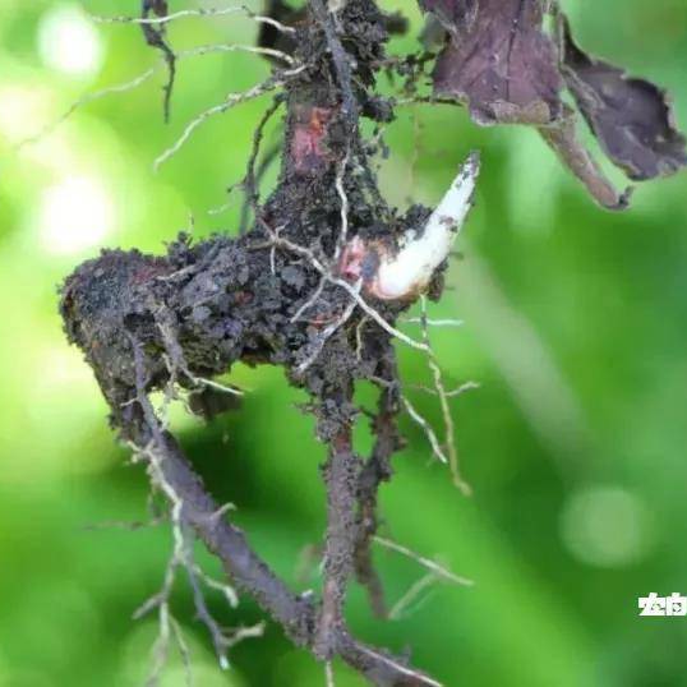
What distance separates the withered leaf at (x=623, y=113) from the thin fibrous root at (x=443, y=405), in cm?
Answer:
5.0 cm
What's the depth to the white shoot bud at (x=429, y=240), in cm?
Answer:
23.8 cm
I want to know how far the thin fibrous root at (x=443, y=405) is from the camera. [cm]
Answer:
25.1 cm
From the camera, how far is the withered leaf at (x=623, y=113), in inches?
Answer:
10.1 in
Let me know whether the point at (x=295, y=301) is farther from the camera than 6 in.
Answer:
yes
